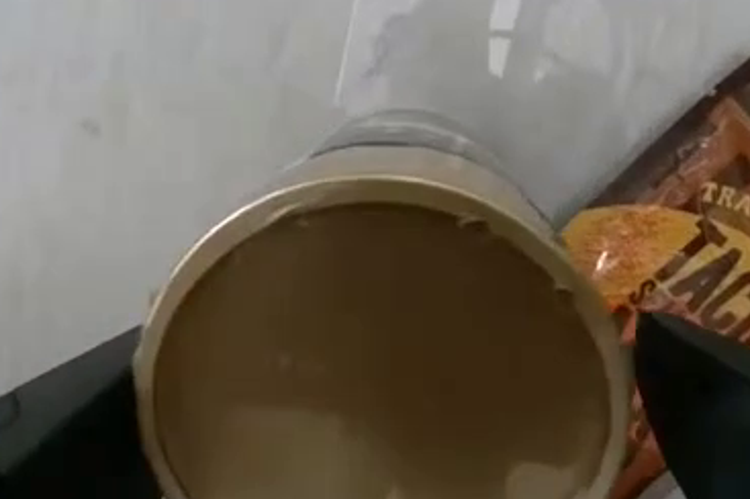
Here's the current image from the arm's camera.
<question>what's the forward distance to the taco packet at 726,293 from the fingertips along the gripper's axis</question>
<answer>60 millimetres</answer>
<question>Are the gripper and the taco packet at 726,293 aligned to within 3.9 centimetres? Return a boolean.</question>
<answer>False</answer>
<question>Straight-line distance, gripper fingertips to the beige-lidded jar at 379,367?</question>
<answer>29 millimetres</answer>
